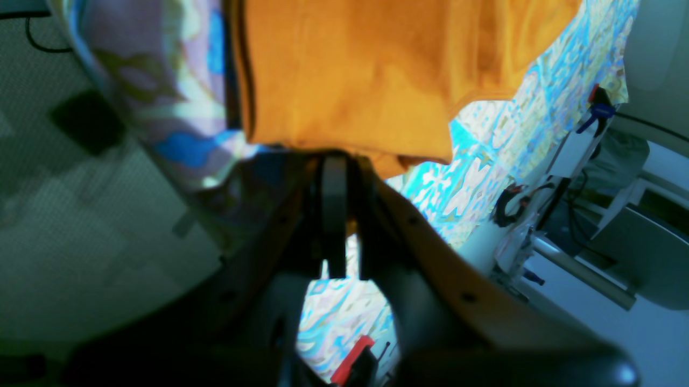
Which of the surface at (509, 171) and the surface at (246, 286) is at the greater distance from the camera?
the surface at (509, 171)
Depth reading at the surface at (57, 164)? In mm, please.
622 millimetres
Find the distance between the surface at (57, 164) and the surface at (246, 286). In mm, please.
818 millimetres
